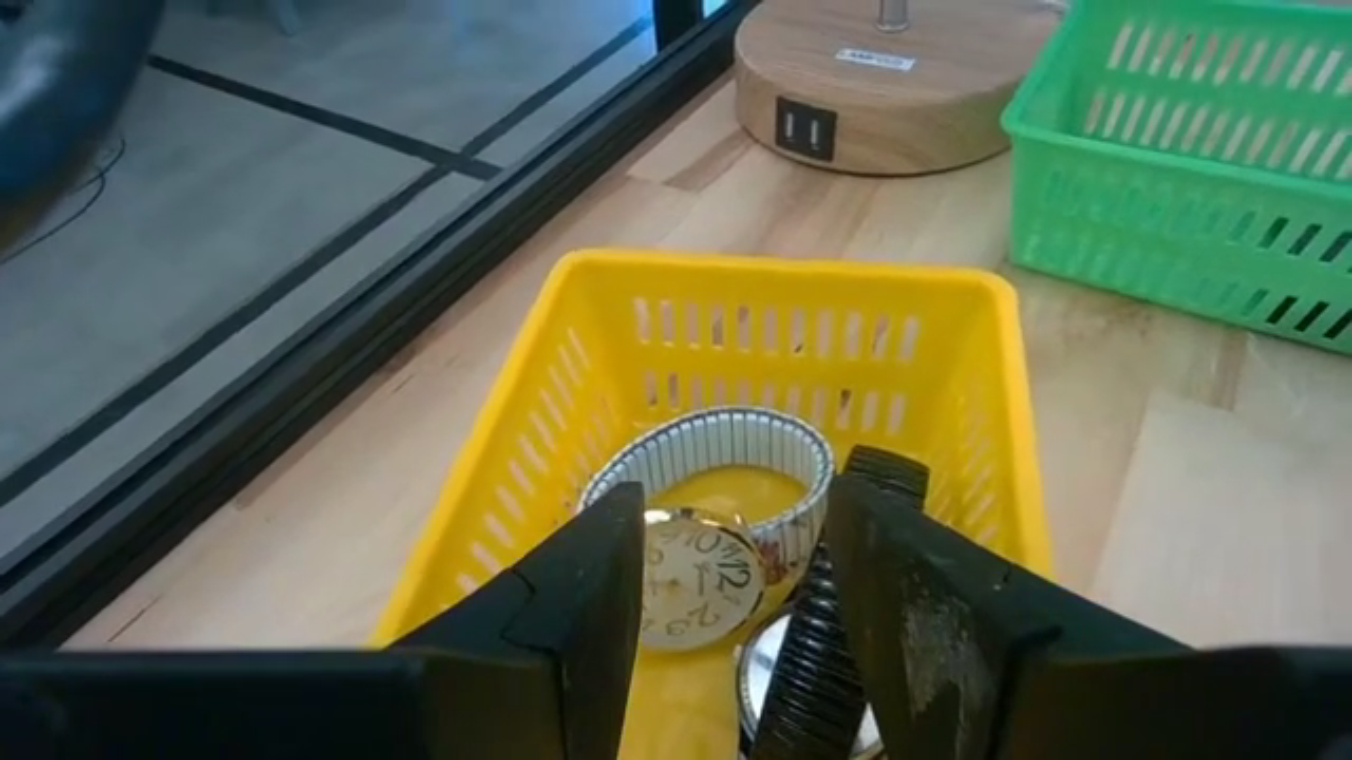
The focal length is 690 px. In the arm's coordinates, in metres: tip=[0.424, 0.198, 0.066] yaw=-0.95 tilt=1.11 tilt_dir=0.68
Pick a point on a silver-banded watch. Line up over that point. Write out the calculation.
Silver-banded watch: pixel (721, 558)
Spot straight below the gripper: (757, 648)
Error right in the image: about -0.006 m
Error up in the image: about 0.014 m
Image right, in the arm's axes = (cos(yaw), sin(yaw)) = (cos(-0.95), sin(-0.95)) = (0.582, -0.813)
Image up, in the arm's axes = (-sin(yaw), cos(yaw)) = (0.813, 0.582)
Move = error right * image right + error up * image up = -0.006 * (0.582, -0.813) + 0.014 * (0.813, 0.582) = (0.008, 0.013) m
Goal = tip + move = (0.424, 0.198) + (0.008, 0.013) = (0.432, 0.211) m
Distance to move = sqrt(0.008^2 + 0.013^2) = 0.015 m
Already lined up (within 0.02 m)? 0.015 < 0.02, so yes
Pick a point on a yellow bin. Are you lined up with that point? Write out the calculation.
Yellow bin: pixel (871, 347)
Spot straight below the gripper: (757, 648)
Error right in the image: about 0.035 m
Error up in the image: about 0.067 m
Image right, in the arm's axes = (cos(yaw), sin(yaw)) = (cos(-0.95), sin(-0.95)) = (0.582, -0.813)
Image up, in the arm's axes = (-sin(yaw), cos(yaw)) = (0.813, 0.582)
Move = error right * image right + error up * image up = 0.035 * (0.582, -0.813) + 0.067 * (0.813, 0.582) = (0.075, 0.011) m
Goal = tip + move = (0.424, 0.198) + (0.075, 0.011) = (0.499, 0.209) m
Distance to move = sqrt(0.075^2 + 0.011^2) = 0.076 m
Lined up (within 0.02 m)? 0.076 >= 0.02, so no
